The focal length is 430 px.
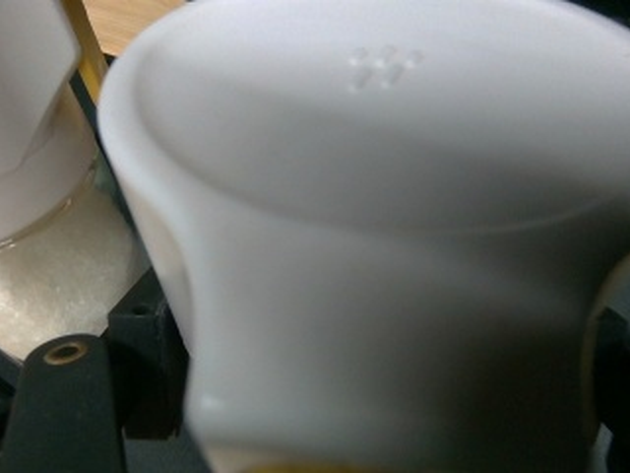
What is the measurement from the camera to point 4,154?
9.1 centimetres

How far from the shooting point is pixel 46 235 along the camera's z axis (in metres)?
0.107

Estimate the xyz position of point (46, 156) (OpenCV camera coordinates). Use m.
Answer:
(-0.064, -0.019, 0.099)

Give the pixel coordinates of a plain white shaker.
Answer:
(402, 227)

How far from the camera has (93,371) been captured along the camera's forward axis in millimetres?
64

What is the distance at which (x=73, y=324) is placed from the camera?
10.6 cm

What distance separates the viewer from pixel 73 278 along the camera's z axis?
4.64 inches

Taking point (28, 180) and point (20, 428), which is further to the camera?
point (28, 180)

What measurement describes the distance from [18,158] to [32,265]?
0.098 ft

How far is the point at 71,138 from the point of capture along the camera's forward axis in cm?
9.9

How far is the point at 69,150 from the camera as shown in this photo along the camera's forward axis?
0.319 feet

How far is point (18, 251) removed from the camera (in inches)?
4.11

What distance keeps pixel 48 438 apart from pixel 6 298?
0.076 metres

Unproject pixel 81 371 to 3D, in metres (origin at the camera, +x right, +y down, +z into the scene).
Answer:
(-0.035, 0.020, 0.063)

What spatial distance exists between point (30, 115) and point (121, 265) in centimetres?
4.0
